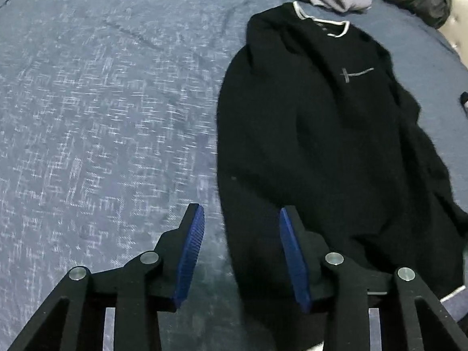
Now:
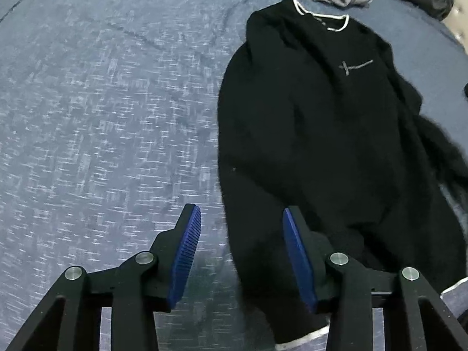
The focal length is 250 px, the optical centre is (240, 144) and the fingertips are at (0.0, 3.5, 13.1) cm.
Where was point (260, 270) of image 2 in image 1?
[261, 285]
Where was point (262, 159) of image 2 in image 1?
[263, 168]
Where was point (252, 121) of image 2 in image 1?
[253, 128]
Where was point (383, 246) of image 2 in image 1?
[384, 258]
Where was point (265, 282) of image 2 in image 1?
[267, 297]
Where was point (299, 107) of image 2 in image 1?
[301, 114]
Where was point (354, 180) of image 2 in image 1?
[354, 189]
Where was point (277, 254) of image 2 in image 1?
[278, 270]
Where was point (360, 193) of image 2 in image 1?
[360, 203]
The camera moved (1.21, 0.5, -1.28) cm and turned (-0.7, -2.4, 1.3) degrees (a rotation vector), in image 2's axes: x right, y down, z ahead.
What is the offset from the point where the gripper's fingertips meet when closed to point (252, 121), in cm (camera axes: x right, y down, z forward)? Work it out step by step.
Match in image 1: (253, 128)
Lens distortion: small
With the camera's turn undone = (253, 128) rotated by (0.7, 2.4, -1.3) degrees = (263, 124)
Disparity in x = 263 - 252 = 11 px
Pixels from centre = 263 - 240 = 23 px
Depth = (focal length × move right - pixels from centre × move ahead) / disparity = (250 × 1.21 - 23 × (-1.28)) / 11 = (302.5 - (-29.44)) / 11 = 331.94 / 11 = 30.2 cm
Right of the camera = (x - centre x) × depth / focal length = (252 - 240) × 30.2 / 250 = 1.4 cm
Down from the camera = (y - centre y) × depth / focal length = (121 - 144) × 30.2 / 250 = -2.8 cm
From the fingertips = (right, down, depth) - fingertips = (1.4, -2.8, 30.2) - (0.0, 3.5, 13.1) = (1.4, -6.3, 17.1) cm
Would closing now pinch that exact spot? no
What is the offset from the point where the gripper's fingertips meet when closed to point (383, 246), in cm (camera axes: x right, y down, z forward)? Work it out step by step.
Match in image 1: (384, 258)
Lens distortion: too large to triangulate
Depth by eye ≈ 24.1 cm
Right of the camera ≈ 16.8 cm
Down from the camera ≈ 12.1 cm
From the fingertips = (right, down, depth) - fingertips = (16.8, 12.1, 24.1) - (0.0, 3.5, 13.1) = (16.8, 8.6, 11.0) cm
Would closing now pinch that exact spot? no
